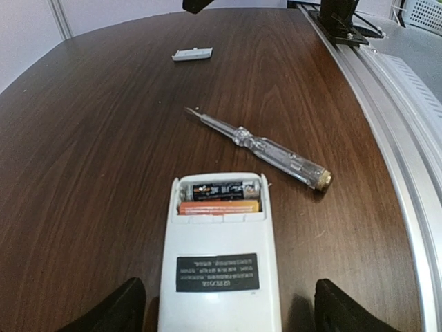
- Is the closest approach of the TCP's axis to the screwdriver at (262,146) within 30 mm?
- Nope
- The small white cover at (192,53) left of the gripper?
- Yep
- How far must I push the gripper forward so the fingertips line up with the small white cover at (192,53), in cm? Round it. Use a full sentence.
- Along the tool axis, the small white cover at (192,53) sits beyond the tool tip by 25 cm.
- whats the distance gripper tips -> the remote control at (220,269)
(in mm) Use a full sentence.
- From the fingertips, the distance to the remote control at (220,269) comes to 12 mm.
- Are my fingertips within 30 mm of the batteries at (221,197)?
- Nope
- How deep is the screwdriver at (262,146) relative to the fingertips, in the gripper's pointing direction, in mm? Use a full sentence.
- The remaining forward travel before the fingers are even with the screwdriver at (262,146) is 87 mm.
